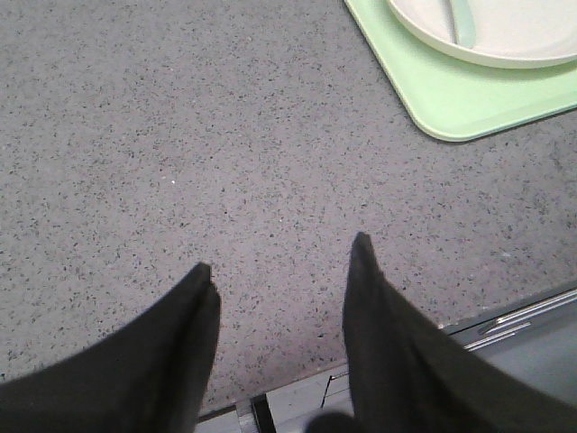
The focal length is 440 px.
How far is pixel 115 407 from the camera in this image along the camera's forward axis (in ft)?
0.198

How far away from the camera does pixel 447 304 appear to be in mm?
290

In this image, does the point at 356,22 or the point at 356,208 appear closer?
the point at 356,208

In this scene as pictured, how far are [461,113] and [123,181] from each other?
0.277 m

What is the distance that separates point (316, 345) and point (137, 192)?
17.8cm

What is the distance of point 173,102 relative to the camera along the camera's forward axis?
0.387 m

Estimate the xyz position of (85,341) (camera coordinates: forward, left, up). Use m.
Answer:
(0.291, 0.133, -0.095)

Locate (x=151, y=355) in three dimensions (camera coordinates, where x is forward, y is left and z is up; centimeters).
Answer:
(7.5, 2.3, -2.7)

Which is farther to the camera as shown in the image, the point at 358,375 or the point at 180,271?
the point at 180,271

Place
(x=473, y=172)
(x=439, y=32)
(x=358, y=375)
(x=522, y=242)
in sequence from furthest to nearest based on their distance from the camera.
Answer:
1. (x=439, y=32)
2. (x=473, y=172)
3. (x=522, y=242)
4. (x=358, y=375)

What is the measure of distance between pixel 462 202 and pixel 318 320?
0.137 metres

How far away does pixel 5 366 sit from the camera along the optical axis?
28.6 cm

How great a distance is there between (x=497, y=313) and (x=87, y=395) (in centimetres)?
28.5

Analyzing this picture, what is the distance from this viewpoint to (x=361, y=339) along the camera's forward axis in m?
0.111

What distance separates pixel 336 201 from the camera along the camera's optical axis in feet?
1.086

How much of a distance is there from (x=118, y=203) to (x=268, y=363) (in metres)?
0.166

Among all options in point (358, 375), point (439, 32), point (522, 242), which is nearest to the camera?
point (358, 375)

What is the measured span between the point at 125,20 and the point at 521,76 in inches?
14.64

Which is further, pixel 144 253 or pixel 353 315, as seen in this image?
pixel 144 253

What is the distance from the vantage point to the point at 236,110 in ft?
1.242

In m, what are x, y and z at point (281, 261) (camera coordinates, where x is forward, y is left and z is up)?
(0.311, 0.005, -0.045)

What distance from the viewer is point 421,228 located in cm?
31.7

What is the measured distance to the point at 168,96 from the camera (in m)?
0.390
